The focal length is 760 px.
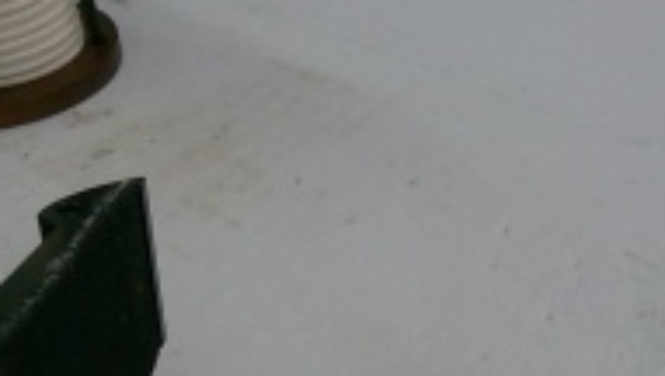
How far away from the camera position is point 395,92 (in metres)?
0.345

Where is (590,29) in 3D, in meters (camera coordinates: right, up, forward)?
(0.132, 0.080, 0.388)

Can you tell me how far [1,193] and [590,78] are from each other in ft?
0.840

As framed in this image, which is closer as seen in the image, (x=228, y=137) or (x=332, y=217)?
(x=332, y=217)

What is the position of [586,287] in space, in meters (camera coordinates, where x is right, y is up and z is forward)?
(0.084, -0.033, 0.245)

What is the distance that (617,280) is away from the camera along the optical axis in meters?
0.247

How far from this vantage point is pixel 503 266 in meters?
0.254

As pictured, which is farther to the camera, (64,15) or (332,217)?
(64,15)

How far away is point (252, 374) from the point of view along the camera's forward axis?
0.732 ft

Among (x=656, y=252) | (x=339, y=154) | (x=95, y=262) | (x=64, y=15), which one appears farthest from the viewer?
(x=64, y=15)

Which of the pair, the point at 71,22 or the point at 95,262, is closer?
the point at 95,262

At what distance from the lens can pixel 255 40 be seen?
1.276 ft

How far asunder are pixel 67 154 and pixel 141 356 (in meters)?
0.230

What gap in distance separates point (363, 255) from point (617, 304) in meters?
0.086

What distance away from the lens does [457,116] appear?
328mm

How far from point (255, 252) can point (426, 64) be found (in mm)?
147

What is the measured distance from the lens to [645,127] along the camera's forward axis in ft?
1.042

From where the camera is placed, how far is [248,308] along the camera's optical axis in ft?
0.802

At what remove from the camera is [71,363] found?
0.084m

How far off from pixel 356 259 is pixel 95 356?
17.4 cm

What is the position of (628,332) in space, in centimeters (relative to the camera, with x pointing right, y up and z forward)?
(9.3, -4.5, 22.9)

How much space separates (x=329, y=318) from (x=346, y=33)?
0.192 m

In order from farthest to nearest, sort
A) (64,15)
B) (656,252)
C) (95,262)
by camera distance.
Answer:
(64,15) > (656,252) > (95,262)
